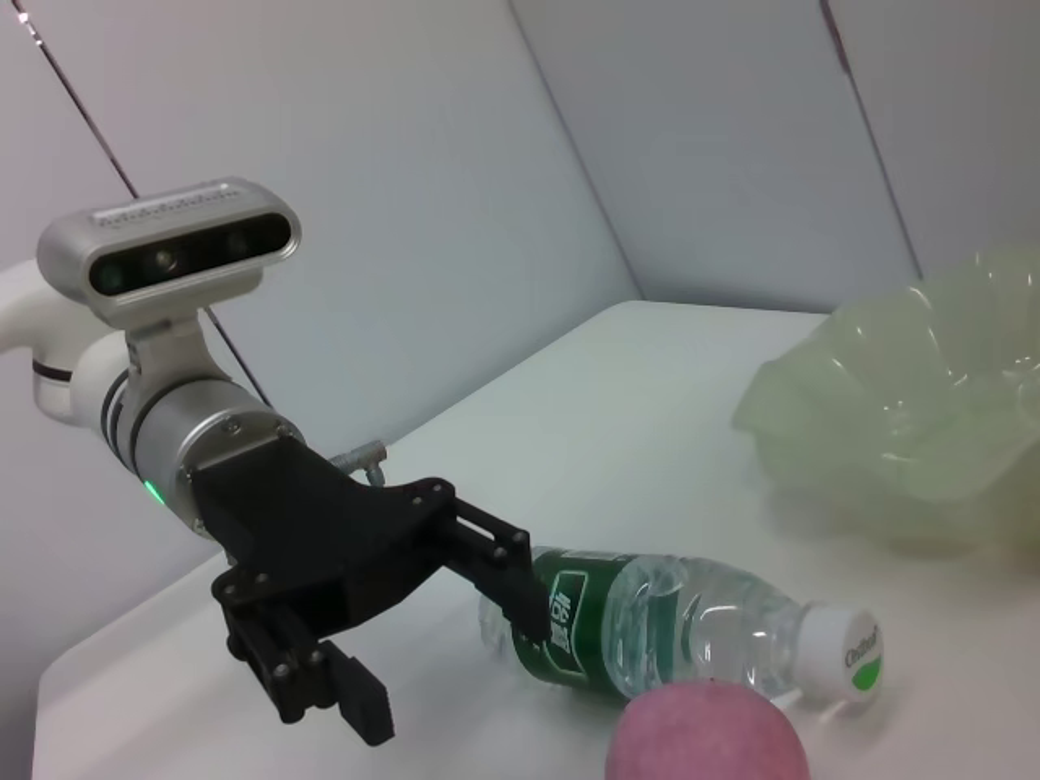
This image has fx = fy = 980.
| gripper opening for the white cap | 2.9 cm. |
